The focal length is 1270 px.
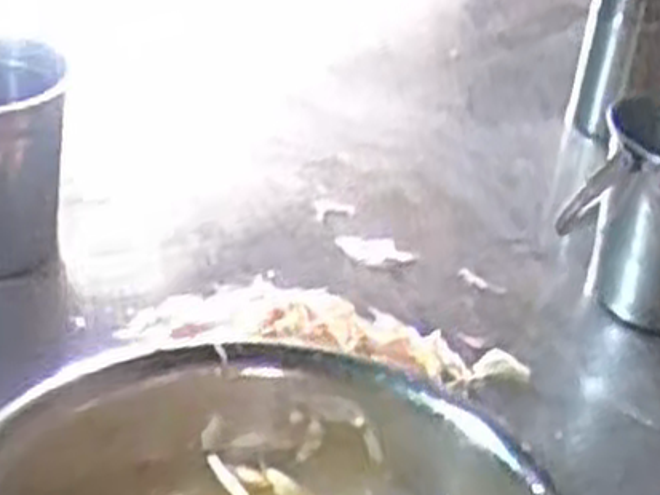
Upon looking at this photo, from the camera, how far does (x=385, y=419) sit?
64.8 cm

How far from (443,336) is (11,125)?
0.306 meters

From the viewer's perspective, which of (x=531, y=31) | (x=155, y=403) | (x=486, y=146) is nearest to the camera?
(x=155, y=403)

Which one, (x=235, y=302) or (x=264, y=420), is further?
(x=235, y=302)

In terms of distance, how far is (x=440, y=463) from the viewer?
2.080ft

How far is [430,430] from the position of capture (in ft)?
2.102

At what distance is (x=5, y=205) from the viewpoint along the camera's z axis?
2.909ft

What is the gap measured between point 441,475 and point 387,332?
0.205 m

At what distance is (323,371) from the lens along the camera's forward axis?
25.87 inches

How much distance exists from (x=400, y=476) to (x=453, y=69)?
2.005ft

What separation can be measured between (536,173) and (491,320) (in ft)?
0.999

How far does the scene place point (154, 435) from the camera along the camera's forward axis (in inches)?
25.77

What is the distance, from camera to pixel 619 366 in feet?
2.934

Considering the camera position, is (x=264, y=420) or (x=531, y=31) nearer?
(x=264, y=420)

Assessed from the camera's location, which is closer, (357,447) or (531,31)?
(357,447)

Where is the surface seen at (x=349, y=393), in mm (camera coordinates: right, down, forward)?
(10, 75, 652)

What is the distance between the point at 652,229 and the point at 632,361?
0.322ft

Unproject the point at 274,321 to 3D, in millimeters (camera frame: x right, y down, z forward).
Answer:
(-35, 47, 809)

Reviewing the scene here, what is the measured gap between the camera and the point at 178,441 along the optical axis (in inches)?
26.00

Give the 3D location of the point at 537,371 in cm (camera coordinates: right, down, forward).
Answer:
(14.2, 8.4, 86.6)

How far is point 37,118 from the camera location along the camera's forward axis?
2.669ft

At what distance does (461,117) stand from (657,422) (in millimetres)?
415

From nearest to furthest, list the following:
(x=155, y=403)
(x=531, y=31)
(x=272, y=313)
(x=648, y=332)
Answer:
(x=155, y=403) → (x=272, y=313) → (x=648, y=332) → (x=531, y=31)
